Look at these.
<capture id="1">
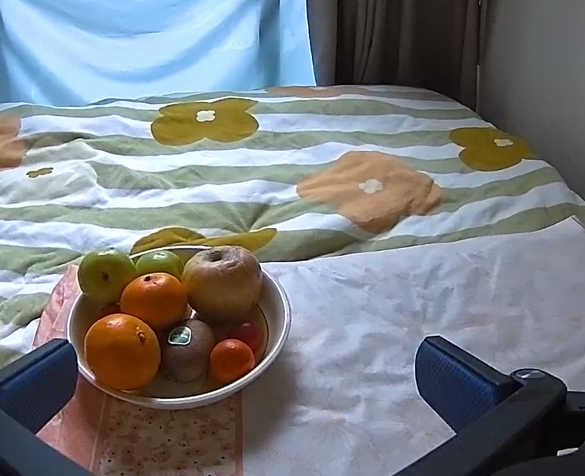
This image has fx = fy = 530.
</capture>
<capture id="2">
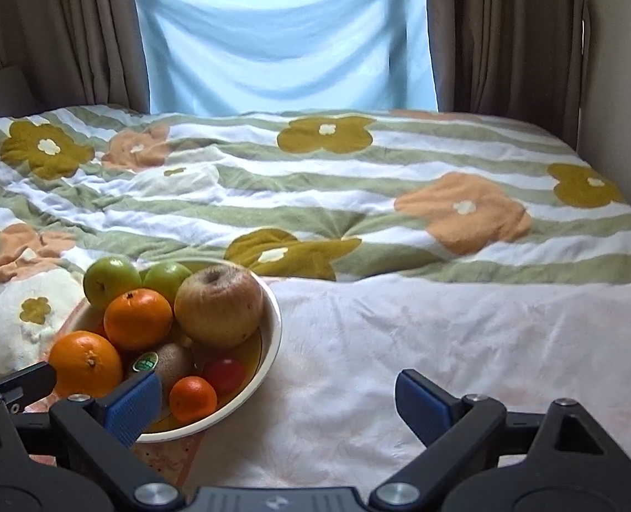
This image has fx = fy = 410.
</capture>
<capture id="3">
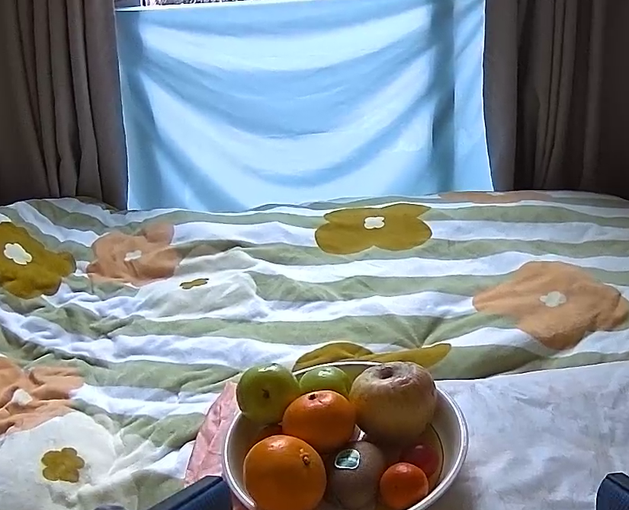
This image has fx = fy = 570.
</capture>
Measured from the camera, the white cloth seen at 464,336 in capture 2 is thirty-four centimetres away.
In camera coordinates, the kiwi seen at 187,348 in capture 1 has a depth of forty-one centimetres.
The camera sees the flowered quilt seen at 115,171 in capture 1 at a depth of one hundred seven centimetres.
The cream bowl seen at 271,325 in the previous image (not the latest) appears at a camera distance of thirty-two centimetres.
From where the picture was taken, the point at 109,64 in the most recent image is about one hundred fifty-three centimetres away.
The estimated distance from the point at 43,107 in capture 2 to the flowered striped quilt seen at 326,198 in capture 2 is one hundred thirty-four centimetres.
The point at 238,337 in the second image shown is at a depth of thirty-two centimetres.
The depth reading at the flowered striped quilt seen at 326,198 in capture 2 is eighty-seven centimetres.
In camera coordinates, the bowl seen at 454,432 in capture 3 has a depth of forty-three centimetres.
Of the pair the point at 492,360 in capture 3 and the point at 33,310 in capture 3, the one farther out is the point at 33,310 in capture 3.
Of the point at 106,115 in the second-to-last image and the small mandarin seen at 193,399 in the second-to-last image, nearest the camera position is the small mandarin seen at 193,399 in the second-to-last image.
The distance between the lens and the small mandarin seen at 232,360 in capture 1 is forty-one centimetres.
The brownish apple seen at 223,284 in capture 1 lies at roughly forty-five centimetres from the camera.
